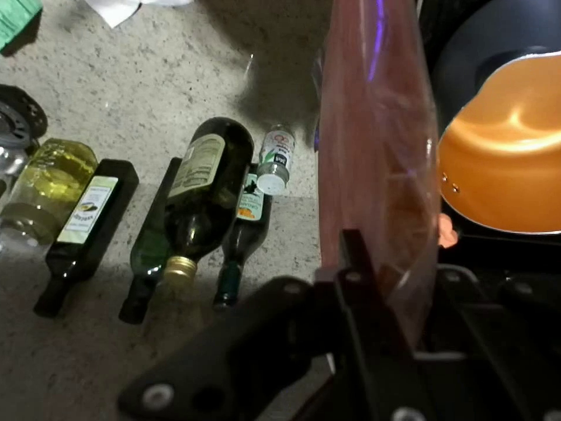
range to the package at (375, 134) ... 14.5 cm
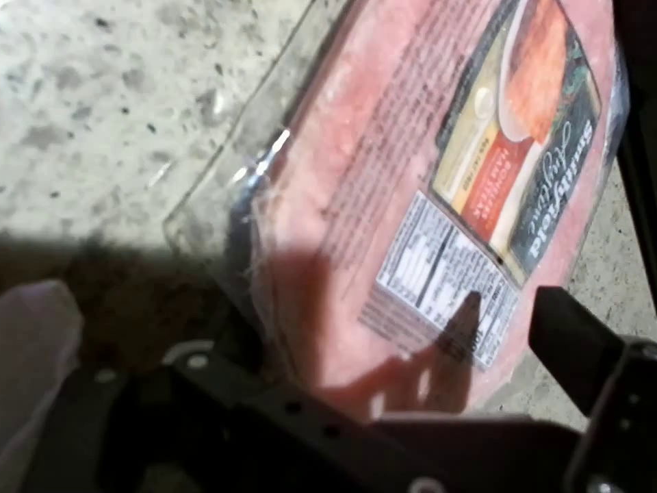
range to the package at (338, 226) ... 14.5 cm
